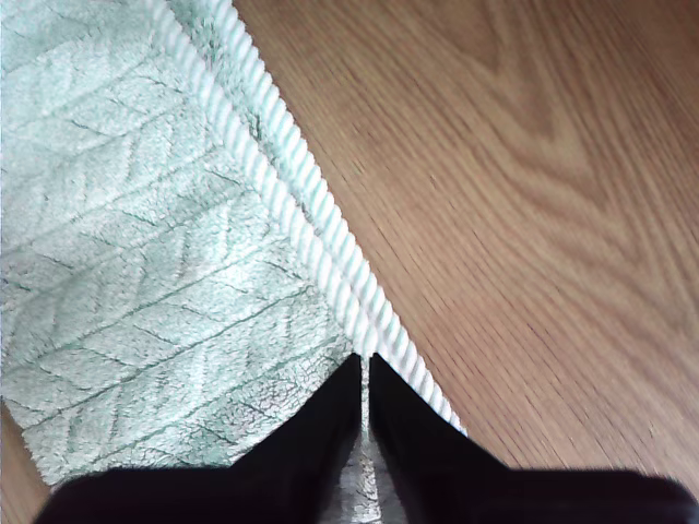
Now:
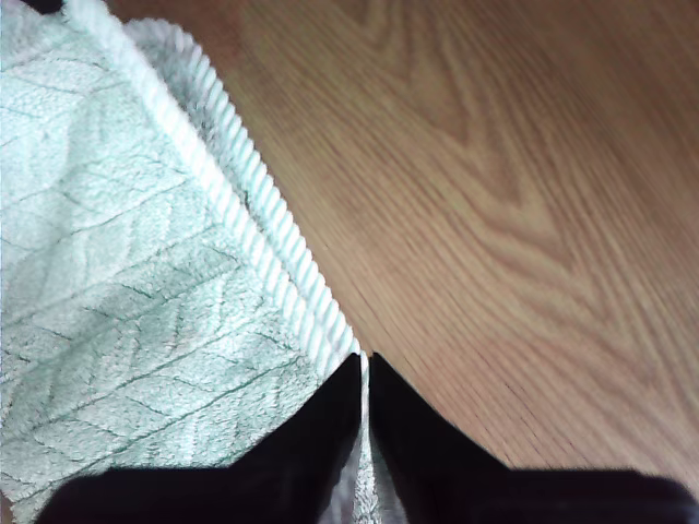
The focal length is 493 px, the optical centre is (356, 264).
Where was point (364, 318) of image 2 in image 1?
[382, 255]
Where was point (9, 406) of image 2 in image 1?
[11, 335]
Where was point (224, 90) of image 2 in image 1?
[233, 5]
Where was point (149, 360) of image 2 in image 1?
[156, 288]
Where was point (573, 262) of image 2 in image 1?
[607, 201]
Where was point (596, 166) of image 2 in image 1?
[636, 98]
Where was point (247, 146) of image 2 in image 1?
[258, 68]
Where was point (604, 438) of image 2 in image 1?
[629, 383]
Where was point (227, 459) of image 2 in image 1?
[238, 389]
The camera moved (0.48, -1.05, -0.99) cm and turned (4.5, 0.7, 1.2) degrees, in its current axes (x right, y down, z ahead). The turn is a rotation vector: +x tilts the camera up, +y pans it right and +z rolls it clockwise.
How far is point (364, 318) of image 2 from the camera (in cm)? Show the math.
In image 1: (382, 255)
Lens distortion: small
Without the rotation = (382, 255) rotated by (-4.5, -0.7, -1.2) degrees = (376, 293)
Shift in y = 293 − 318 = -25 px
Pixels from centre = 293 − 264 = 29 px
Depth = (focal length × move down − pixels from centre × move ahead) / shift = (493 × (-1.05) − 29 × (-0.99)) / (-25) = (-517.65 − (-28.71)) / (-25) = -488.94 / (-25) = 19.6 cm
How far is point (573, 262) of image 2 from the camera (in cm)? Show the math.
In image 1: (607, 201)
Lens distortion: small
Without the rotation = (607, 201) rotated by (-4.5, -0.7, -1.2) degrees = (597, 235)
Shift in y = 235 − 262 = -27 px
Pixels from centre = 235 − 264 = -29 px
Depth = (focal length × move down − pixels from centre × move ahead) / shift = (493 × (-1.05) − (-29) × (-0.99)) / (-27) = (-517.65 − 28.71) / (-27) = -546.36 / (-27) = 20.2 cm
